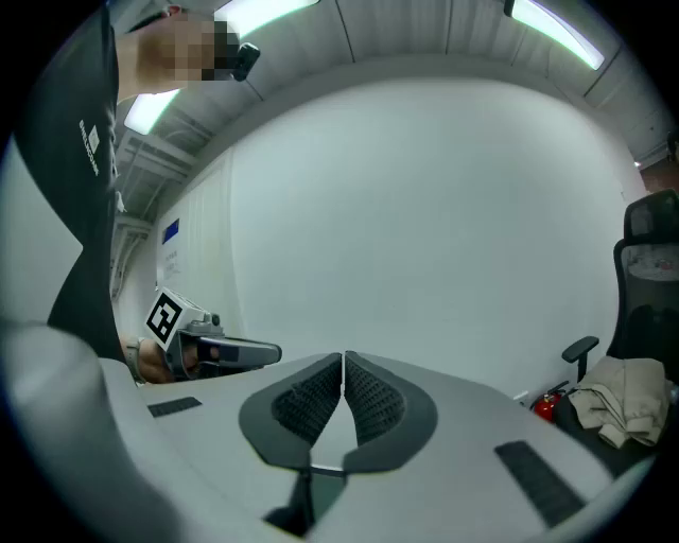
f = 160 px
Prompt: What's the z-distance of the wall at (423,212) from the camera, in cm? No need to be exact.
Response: 55

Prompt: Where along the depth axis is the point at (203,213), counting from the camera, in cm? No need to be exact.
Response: 91

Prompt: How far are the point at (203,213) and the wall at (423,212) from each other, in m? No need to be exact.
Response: 1.37

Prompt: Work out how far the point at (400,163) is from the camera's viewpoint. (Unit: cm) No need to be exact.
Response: 57

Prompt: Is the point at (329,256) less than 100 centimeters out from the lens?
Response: yep

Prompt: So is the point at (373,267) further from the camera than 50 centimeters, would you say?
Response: yep

